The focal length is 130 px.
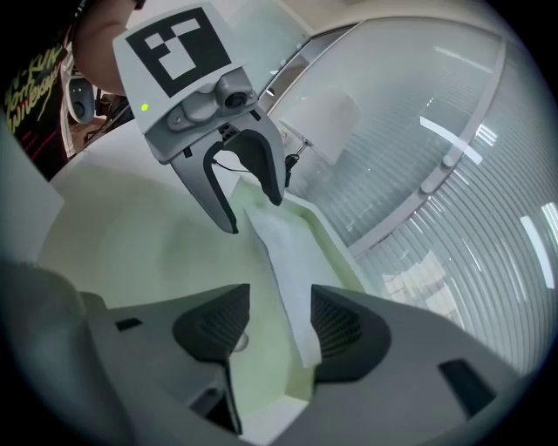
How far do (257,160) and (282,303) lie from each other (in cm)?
17.4

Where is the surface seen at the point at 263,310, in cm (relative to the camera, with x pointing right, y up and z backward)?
(-1.7, -10.1, -13.2)

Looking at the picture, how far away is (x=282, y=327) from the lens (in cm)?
12.8

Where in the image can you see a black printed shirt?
(39,79)

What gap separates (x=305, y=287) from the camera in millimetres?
185

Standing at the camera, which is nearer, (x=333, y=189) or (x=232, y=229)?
(x=232, y=229)

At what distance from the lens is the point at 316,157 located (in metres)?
0.442

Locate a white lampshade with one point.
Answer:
[331, 118]

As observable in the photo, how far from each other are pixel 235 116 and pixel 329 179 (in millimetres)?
361

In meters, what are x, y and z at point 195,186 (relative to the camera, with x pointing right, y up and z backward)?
(-0.069, 0.029, -0.097)

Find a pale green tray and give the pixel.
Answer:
(132,236)

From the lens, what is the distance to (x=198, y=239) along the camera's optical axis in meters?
0.141

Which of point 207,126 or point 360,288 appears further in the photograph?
point 360,288

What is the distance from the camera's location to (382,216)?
0.269 m

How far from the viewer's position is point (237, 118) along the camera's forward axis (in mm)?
98

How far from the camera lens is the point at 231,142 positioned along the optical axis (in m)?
0.123

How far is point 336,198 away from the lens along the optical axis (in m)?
0.369

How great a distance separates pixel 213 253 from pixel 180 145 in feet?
0.380

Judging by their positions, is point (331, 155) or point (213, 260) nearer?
point (213, 260)

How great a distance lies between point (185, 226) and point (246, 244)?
0.272 feet
